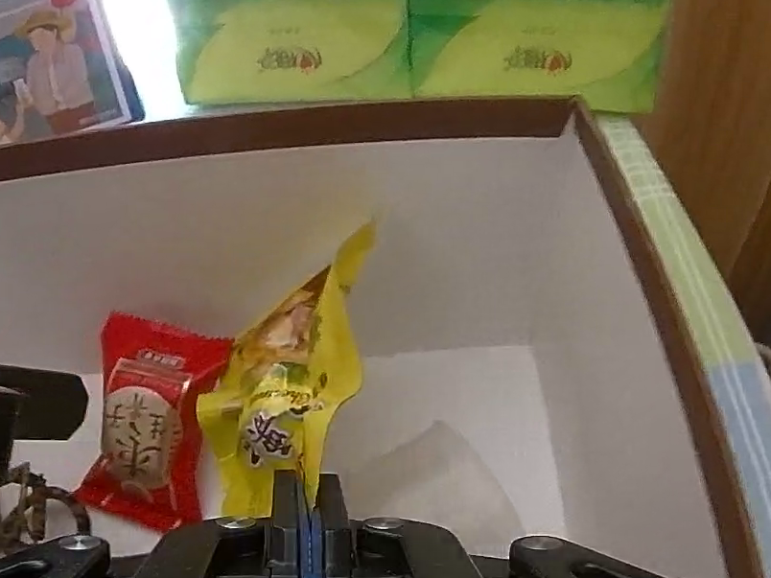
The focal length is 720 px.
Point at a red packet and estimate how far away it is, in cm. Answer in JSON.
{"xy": [157, 371], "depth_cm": 23.7}
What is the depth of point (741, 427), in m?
0.238
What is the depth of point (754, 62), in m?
0.468
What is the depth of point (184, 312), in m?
0.253
